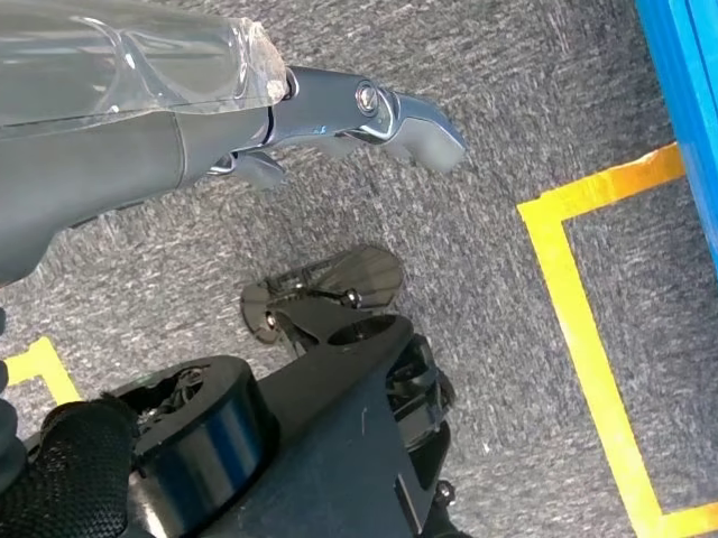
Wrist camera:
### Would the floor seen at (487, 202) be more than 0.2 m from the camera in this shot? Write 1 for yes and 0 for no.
1

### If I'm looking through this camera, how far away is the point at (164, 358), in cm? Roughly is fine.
From where the picture was taken, the point at (164, 358) is about 49 cm away.

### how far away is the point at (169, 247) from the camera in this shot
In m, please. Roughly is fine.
The point at (169, 247) is at a depth of 0.47 m.

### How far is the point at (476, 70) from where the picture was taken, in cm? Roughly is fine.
From where the picture was taken, the point at (476, 70) is about 42 cm away.

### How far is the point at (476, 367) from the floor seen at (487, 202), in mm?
The vector from the point at (476, 367) to the floor seen at (487, 202) has a length of 153 mm.

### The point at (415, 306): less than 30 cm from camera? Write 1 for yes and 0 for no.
0

